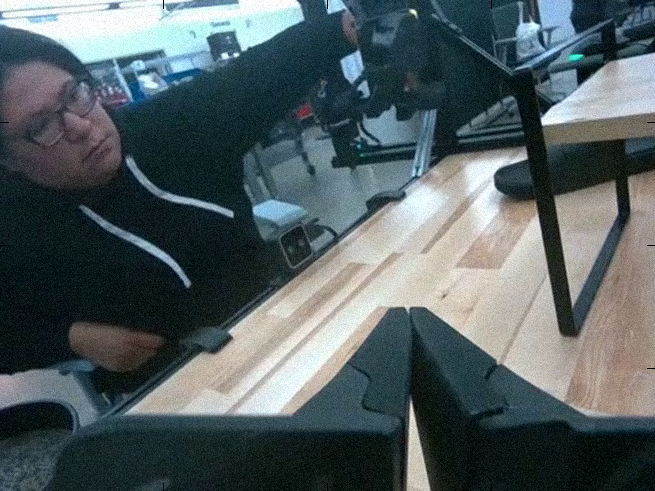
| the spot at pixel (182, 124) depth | 57.2 centimeters |
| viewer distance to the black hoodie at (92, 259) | 50.7 centimeters |
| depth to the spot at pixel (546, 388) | 25.5 centimeters |
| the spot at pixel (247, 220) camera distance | 59.7 centimeters |
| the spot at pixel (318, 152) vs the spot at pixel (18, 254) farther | The spot at pixel (318, 152) |
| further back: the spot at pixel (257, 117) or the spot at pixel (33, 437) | The spot at pixel (257, 117) |
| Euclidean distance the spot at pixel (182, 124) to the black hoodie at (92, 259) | 19.4 centimeters |
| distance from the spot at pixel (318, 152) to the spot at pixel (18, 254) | 68.9 centimeters |
